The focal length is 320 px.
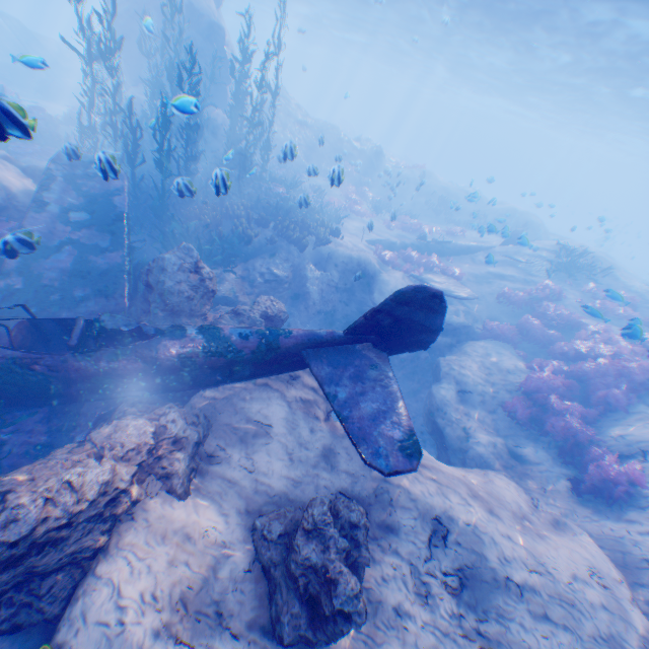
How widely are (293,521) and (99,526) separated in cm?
240

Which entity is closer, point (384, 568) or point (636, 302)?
point (384, 568)

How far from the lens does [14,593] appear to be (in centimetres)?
361

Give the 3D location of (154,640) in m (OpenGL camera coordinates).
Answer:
(-1.77, -3.29, -3.38)

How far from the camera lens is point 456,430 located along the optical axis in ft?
32.9

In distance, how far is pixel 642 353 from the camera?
39.7 feet

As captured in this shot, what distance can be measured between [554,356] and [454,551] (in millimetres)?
10717

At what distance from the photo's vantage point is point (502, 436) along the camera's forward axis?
1009 centimetres

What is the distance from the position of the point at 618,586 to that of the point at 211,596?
259 inches

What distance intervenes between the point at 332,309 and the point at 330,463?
9772 mm

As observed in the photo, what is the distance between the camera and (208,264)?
1130cm

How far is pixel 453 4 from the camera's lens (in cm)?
2025

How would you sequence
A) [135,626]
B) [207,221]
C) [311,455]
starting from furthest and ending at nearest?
[207,221]
[311,455]
[135,626]

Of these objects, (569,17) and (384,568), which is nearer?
(384,568)

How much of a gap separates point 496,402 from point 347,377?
802cm

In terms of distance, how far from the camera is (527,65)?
26.6 meters

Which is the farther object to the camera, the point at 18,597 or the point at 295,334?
the point at 295,334

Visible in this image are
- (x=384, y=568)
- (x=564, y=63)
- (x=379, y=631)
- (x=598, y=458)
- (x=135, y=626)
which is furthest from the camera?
(x=564, y=63)

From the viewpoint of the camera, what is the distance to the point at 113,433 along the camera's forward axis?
455cm

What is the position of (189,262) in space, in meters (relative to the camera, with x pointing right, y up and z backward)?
(-2.90, 1.34, -6.95)

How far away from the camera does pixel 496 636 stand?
454 centimetres

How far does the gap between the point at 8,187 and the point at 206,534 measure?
10.3 meters

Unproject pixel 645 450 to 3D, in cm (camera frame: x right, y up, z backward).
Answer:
(837, -329, -846)
